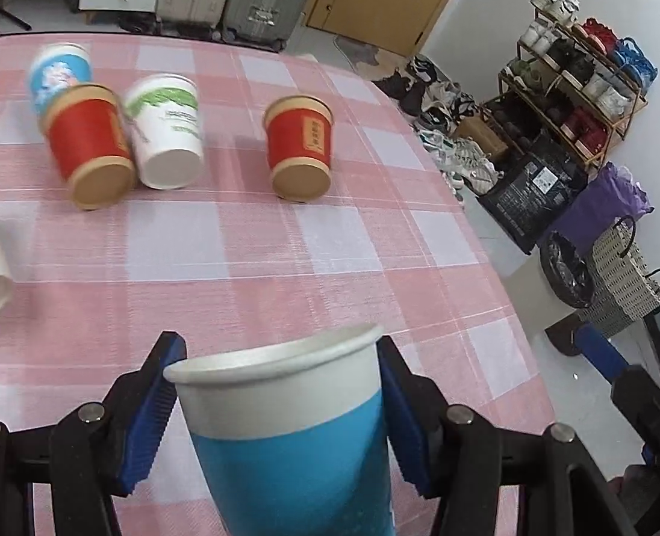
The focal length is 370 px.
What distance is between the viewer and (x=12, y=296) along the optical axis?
18.1 cm

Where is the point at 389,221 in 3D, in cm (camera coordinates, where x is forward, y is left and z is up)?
(39.4, -6.4, 5.0)

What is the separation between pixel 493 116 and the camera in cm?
172.6

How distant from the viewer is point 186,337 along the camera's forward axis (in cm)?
23.1

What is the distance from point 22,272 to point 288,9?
168.1cm

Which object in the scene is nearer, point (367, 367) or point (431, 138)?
point (367, 367)

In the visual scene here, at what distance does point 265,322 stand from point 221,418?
0.190 m

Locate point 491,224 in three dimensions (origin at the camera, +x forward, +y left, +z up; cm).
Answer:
(146.6, -69.4, 17.3)

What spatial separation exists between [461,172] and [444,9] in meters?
1.647

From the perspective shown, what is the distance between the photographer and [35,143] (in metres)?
0.248

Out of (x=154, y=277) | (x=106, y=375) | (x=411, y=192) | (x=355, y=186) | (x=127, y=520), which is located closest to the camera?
(x=127, y=520)

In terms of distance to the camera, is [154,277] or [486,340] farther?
[486,340]

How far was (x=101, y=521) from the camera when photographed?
1.66 inches

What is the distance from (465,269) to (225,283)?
274mm

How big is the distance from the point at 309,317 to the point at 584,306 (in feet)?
3.141

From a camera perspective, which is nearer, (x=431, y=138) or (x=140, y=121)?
(x=140, y=121)

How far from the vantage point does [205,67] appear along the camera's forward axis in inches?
16.56

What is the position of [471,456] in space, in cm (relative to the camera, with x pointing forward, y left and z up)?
(6.8, -3.2, -4.0)

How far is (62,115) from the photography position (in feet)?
0.686

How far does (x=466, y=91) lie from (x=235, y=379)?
261.4 centimetres

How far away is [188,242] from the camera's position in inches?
10.70

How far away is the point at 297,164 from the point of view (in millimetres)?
303

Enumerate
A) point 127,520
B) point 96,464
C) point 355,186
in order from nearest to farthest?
point 96,464 < point 127,520 < point 355,186
